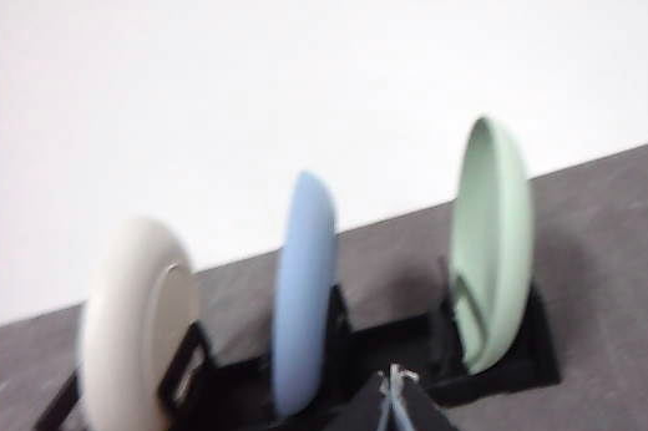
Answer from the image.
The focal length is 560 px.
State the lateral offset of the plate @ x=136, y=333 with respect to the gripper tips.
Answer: Should be 18.1cm left.
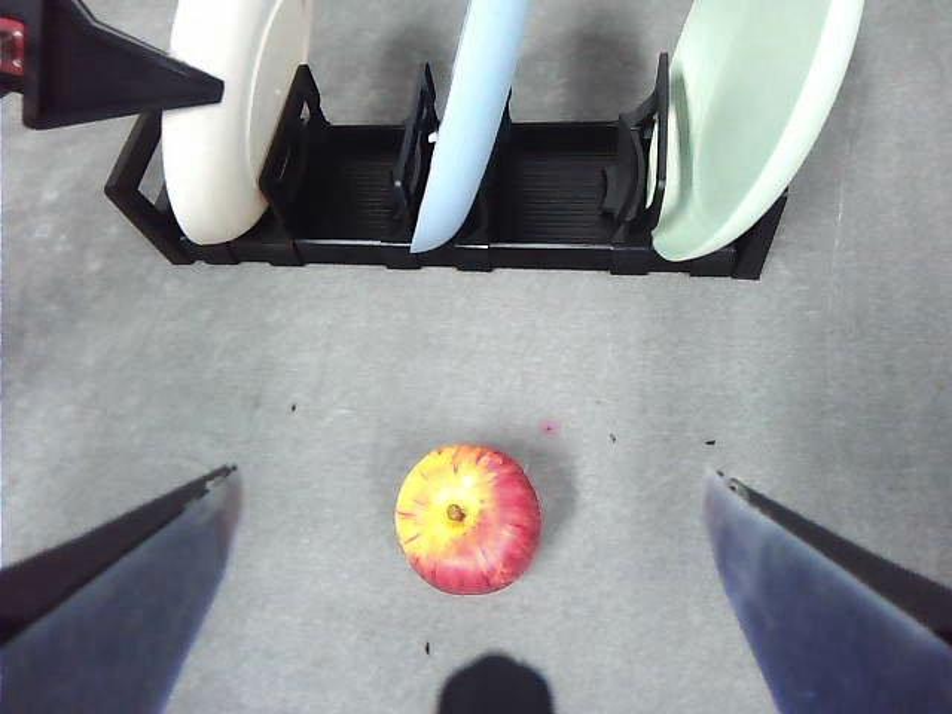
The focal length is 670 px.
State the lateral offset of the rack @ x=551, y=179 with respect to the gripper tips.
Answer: Should be 4.5cm right.
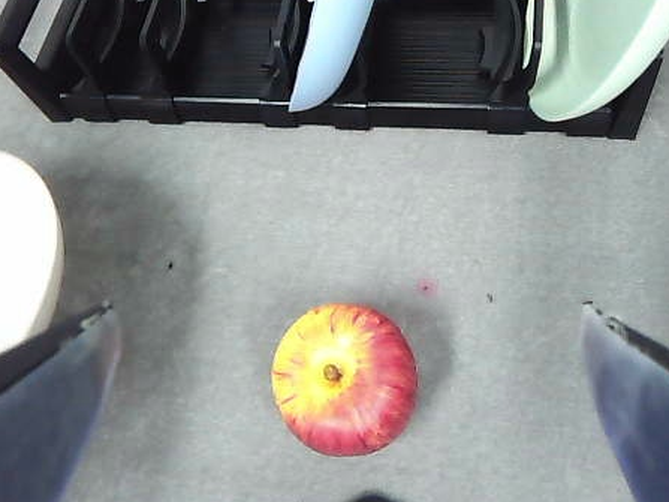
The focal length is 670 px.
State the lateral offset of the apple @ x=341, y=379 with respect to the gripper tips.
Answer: Should be 1.0cm left.
